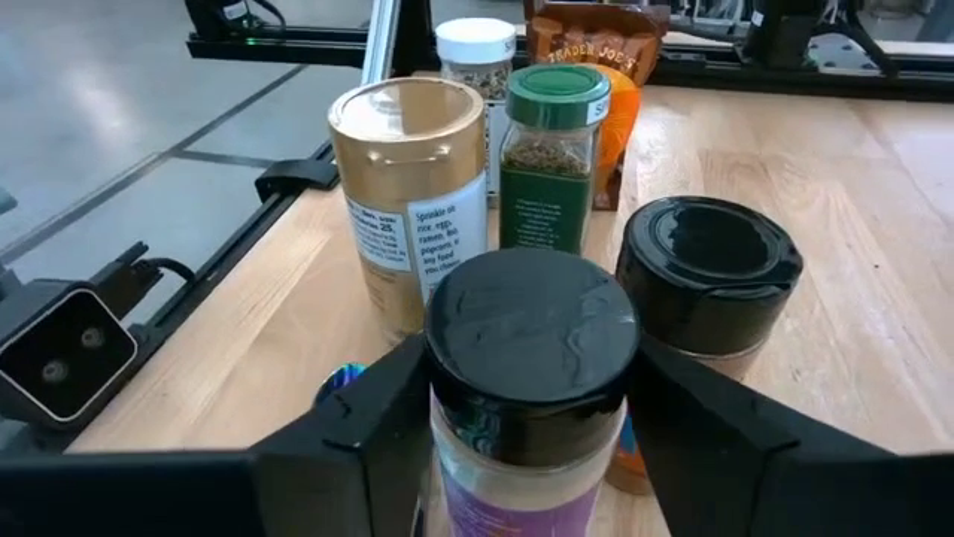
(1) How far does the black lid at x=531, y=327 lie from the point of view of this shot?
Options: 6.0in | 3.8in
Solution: 3.8in
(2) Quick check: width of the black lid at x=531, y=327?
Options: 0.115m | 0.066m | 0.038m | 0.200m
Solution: 0.038m
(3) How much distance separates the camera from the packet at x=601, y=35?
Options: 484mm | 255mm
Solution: 255mm
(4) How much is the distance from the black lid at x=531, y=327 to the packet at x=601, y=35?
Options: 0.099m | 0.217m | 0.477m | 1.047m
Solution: 0.217m
